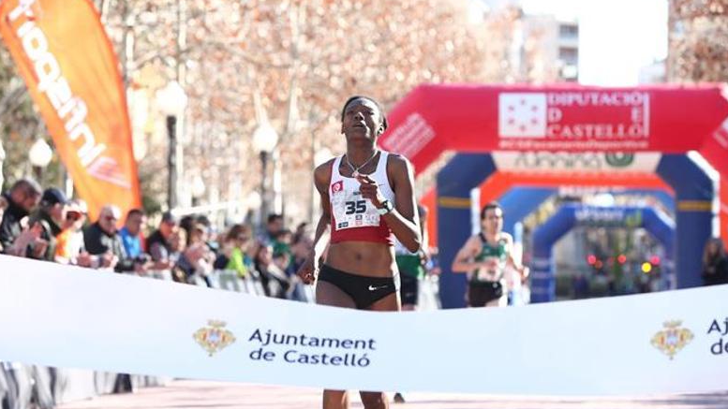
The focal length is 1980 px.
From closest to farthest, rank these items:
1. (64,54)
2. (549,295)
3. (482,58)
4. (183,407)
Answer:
(183,407) → (64,54) → (549,295) → (482,58)

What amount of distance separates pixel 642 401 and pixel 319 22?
30.3 m

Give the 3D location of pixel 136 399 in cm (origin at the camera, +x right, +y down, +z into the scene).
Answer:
(-192, 164, 1665)

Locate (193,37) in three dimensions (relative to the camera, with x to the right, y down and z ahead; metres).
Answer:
(-3.06, -3.00, 35.49)

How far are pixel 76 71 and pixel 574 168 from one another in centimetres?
1551

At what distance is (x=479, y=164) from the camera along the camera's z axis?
31450 millimetres

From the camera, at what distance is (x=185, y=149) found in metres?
61.0

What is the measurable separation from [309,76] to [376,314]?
38.5 metres

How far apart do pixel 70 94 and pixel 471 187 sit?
43.4 feet

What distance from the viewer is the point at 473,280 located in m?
16.4

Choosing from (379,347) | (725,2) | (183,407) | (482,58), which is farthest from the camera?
(482,58)

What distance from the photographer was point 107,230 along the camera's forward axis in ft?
54.3

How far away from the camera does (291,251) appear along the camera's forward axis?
25325 mm

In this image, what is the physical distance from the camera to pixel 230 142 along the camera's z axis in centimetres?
6696

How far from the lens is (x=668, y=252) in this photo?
2055 inches

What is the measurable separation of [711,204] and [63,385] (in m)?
18.0

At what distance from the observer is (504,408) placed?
51.3ft

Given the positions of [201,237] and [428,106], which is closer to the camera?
[201,237]

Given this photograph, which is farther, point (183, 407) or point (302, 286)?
point (302, 286)

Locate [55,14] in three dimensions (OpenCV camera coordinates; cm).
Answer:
(-298, -184, 1909)

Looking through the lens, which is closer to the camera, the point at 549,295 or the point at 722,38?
the point at 722,38

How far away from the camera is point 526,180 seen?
126ft

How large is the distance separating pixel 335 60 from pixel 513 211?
5318mm
